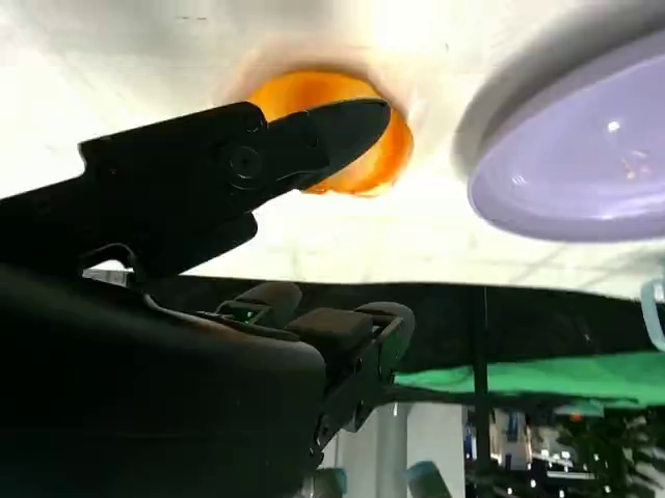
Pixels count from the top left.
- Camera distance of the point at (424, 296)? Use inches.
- 33.1 inches.
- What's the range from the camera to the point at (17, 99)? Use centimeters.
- 22.5 centimeters.
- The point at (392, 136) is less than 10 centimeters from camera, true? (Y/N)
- N.
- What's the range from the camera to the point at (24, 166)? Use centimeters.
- 30.0 centimeters.
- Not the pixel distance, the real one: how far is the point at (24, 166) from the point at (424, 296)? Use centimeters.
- 70.1 centimeters.
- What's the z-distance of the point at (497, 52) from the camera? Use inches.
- 6.9 inches.
